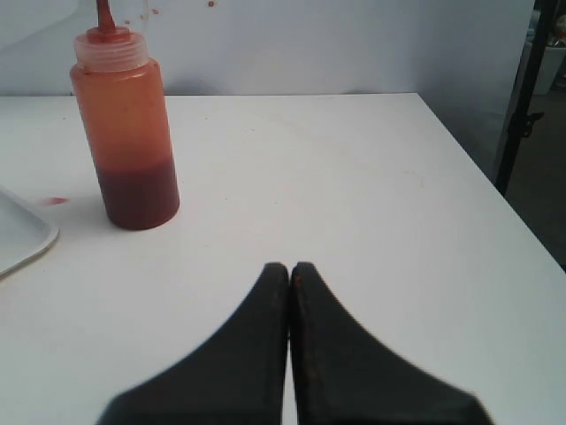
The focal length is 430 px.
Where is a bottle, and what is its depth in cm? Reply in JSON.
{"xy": [129, 133], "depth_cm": 36.7}
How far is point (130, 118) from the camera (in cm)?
36.1
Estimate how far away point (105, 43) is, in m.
0.335
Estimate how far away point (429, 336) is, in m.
0.314
